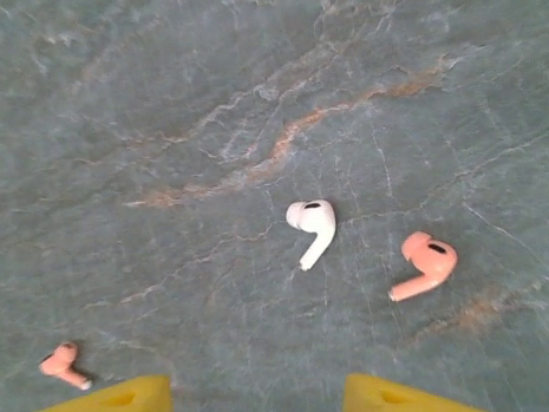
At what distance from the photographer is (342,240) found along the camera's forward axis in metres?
0.212

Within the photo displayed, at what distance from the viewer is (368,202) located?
0.684 ft

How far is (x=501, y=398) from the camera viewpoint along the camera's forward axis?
185 millimetres

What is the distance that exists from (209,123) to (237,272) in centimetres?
7.9

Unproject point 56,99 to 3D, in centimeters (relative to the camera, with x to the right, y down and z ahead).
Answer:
(-13.7, -6.7, 28.5)

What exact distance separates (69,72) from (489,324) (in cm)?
26.7

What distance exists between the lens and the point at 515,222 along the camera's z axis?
0.186 meters

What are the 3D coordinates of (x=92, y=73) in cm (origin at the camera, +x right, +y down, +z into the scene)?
(-10.9, -7.9, 27.4)

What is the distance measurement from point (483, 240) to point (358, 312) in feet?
0.199

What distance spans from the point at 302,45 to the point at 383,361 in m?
0.151

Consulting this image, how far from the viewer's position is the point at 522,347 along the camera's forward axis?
18.3cm

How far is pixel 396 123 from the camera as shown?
206 millimetres

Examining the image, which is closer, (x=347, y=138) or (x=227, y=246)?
(x=347, y=138)

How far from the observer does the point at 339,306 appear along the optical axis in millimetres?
211

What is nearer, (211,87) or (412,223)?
(412,223)

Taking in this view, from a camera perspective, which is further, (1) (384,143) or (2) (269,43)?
(2) (269,43)

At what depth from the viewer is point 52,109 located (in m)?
0.286
